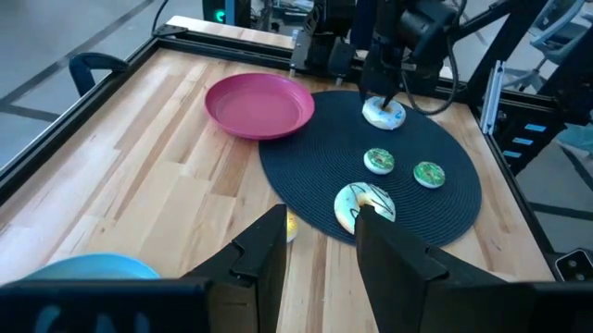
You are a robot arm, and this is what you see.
How far am I from the white donut at (361, 193), measured at the fingertips?
A: 57.9 cm
B: 31.8 cm
=> B
